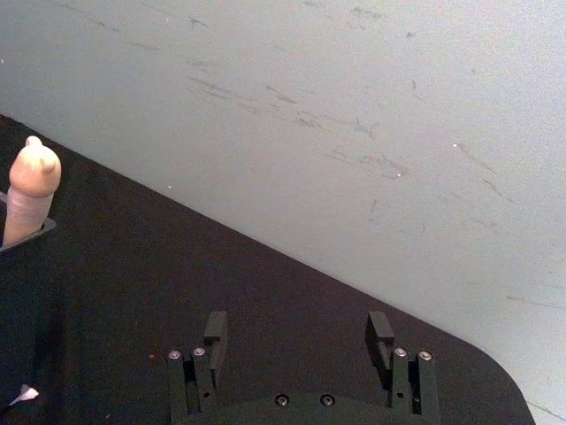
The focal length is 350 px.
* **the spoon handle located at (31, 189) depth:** 141 mm.
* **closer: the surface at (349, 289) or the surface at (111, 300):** The surface at (111, 300).
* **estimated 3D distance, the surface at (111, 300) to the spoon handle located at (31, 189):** 211 mm.
